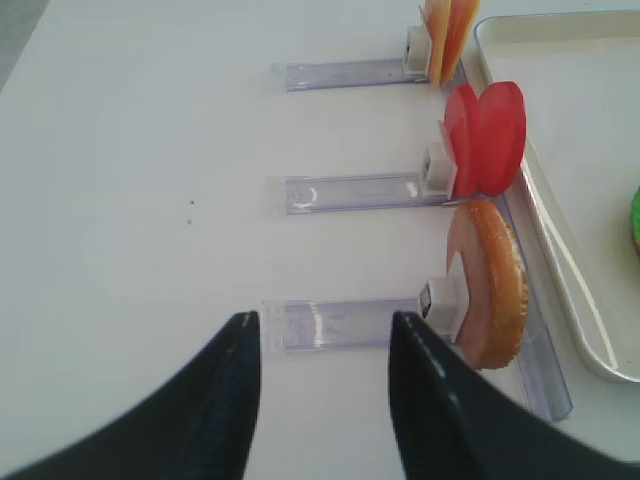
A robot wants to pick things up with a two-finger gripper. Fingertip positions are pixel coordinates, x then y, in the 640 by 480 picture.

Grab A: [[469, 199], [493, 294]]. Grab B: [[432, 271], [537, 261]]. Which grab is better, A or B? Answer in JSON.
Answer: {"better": "B", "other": "finger_hits_object"}

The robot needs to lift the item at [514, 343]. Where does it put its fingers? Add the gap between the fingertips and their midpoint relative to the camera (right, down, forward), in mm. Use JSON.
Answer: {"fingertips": [[444, 273], [531, 273]], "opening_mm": 47, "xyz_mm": [92, 31, 273]}

